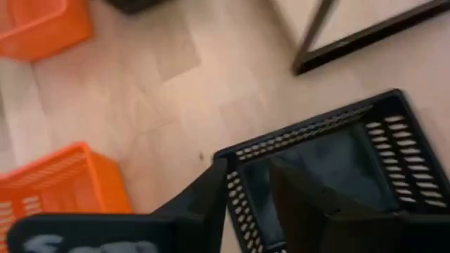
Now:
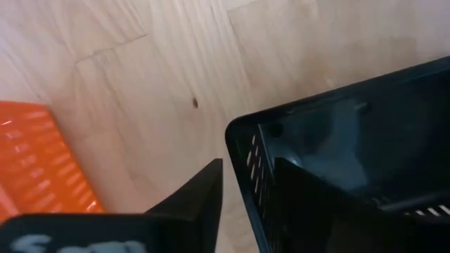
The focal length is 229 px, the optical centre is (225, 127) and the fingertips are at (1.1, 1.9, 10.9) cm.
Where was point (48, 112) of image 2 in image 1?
[116, 166]
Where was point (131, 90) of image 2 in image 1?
[165, 152]
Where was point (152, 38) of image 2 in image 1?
[179, 122]
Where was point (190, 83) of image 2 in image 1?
[198, 147]
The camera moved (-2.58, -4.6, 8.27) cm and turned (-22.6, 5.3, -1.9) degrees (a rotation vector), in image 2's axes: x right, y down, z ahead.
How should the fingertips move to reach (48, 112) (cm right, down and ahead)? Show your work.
In image 1: (116, 166)
Lens distortion: small
Corrected for the turn = (116, 166) rotated by (22.6, -5.3, 1.9) degrees = (87, 70)
Disparity in y = 70 − 112 = -42 px
Pixels from centre = 70 − 127 = -57 px
Depth = (focal length × move down − pixels from centre × move ahead) / disparity = (229 × (-4.6) − (-57) × 8.27) / (-42) = (-1053.4 − (-471.39)) / (-42) = -582.01 / (-42) = 13.9 cm
Right of the camera = (x − centre x) × depth / focal length = (48 − 225) × 13.9 / 229 = -10.7 cm
Down from the camera = (y − centre y) × depth / focal length = (112 − 127) × 13.9 / 229 = -0.9 cm
From the fingertips = (right, down, depth) − fingertips = (-10.7, -0.9, 13.9) − (1.1, 1.9, 10.9) = (-11.8, -2.8, 3.0) cm
Between the fingers? no
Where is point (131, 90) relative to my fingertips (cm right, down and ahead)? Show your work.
In image 1: (165, 152)
Lens distortion: small
Corrected for the turn = (165, 152) rotated by (22.6, -5.3, 1.9) degrees = (139, 56)
Disparity in y = 56 − 90 = -34 px
Pixels from centre = 56 − 127 = -71 px
Depth = (focal length × move down − pixels from centre × move ahead) / disparity = (229 × (-4.6) − (-71) × 8.27) / (-34) = (-1053.4 − (-587.17)) / (-34) = -466.23 / (-34) = 13.7 cm
Right of the camera = (x − centre x) × depth / focal length = (131 − 225) × 13.7 / 229 = -5.6 cm
Down from the camera = (y − centre y) × depth / focal length = (90 − 127) × 13.7 / 229 = -2.2 cm
From the fingertips = (right, down, depth) − fingertips = (-5.6, -2.2, 13.7) − (1.1, 1.9, 10.9) = (-6.7, -4.1, 2.8) cm
Between the fingers? no
